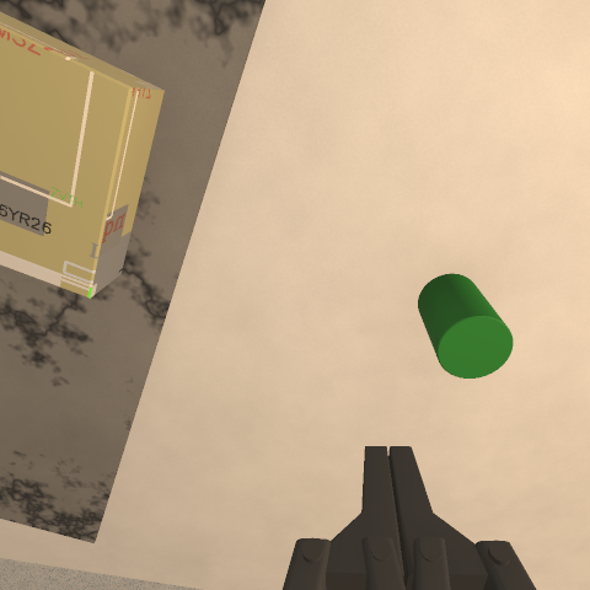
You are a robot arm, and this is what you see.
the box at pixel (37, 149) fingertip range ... 15.6 cm.
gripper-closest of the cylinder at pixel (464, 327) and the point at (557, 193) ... The cylinder at pixel (464, 327).
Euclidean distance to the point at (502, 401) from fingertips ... 12.5 cm.
